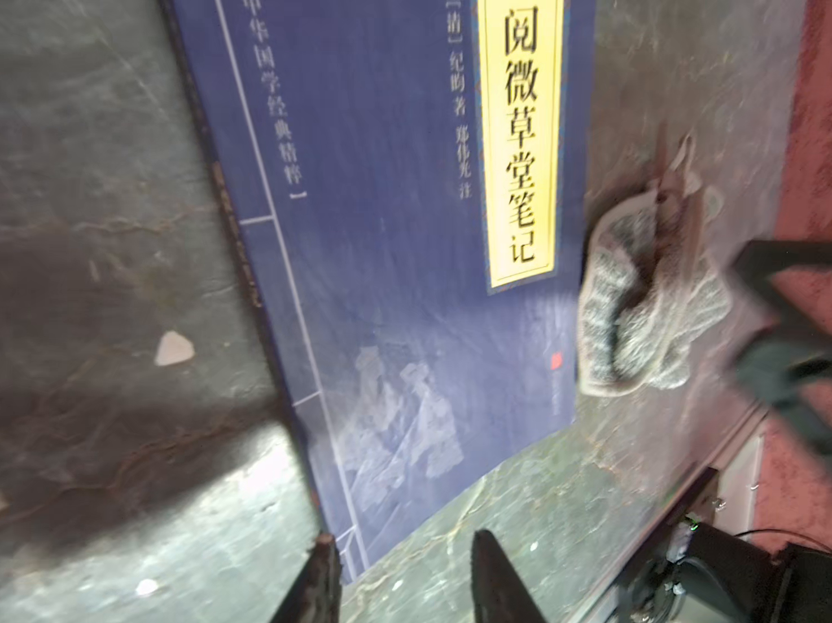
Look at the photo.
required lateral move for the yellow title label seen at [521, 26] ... right
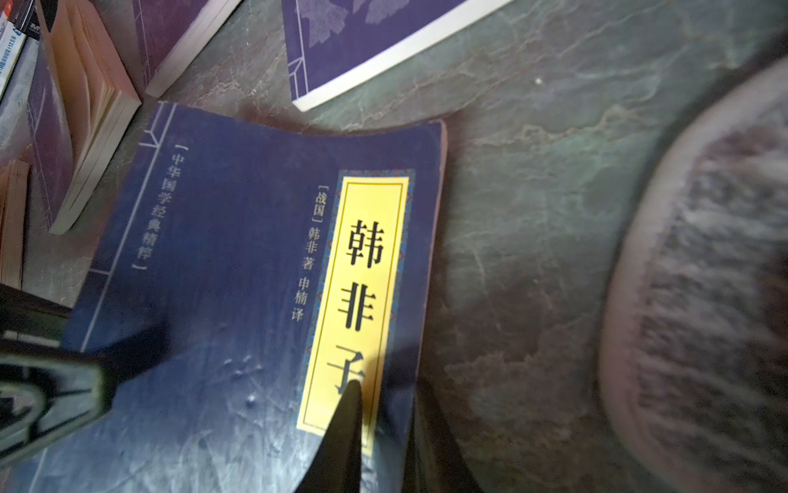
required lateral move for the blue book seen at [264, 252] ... left
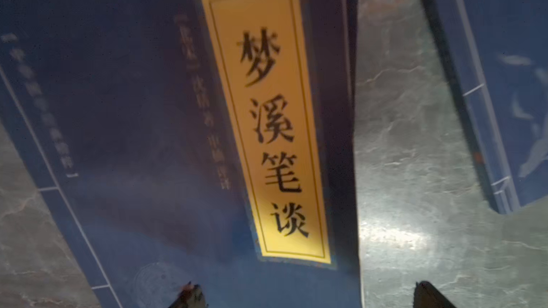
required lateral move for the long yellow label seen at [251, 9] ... left
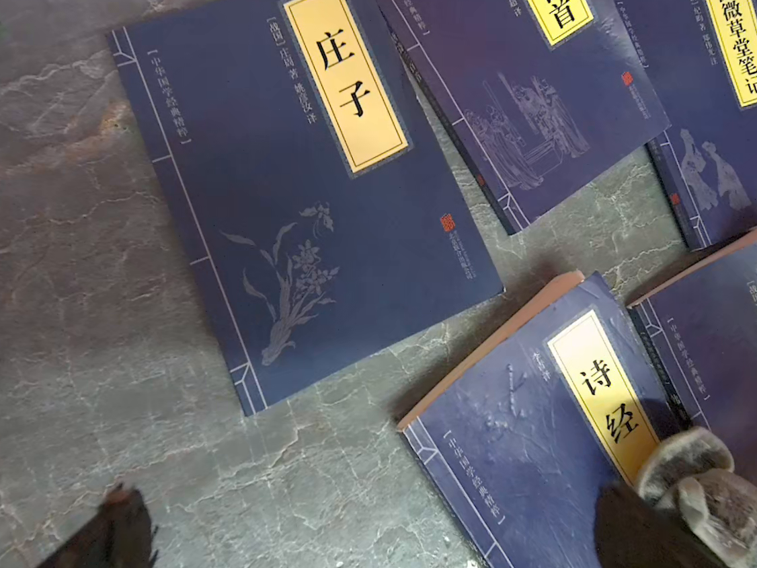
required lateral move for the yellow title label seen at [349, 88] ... left
